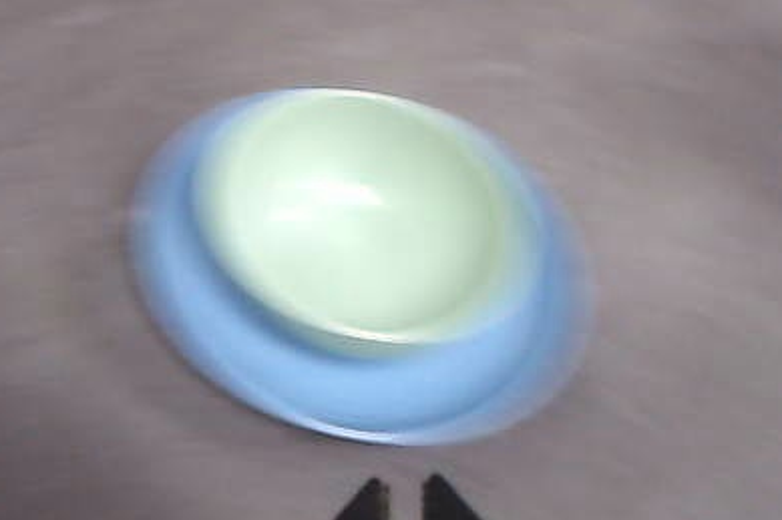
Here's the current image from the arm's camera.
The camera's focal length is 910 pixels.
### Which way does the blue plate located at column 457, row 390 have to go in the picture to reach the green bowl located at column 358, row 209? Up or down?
up

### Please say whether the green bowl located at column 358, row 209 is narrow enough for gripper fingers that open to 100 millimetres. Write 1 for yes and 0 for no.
0

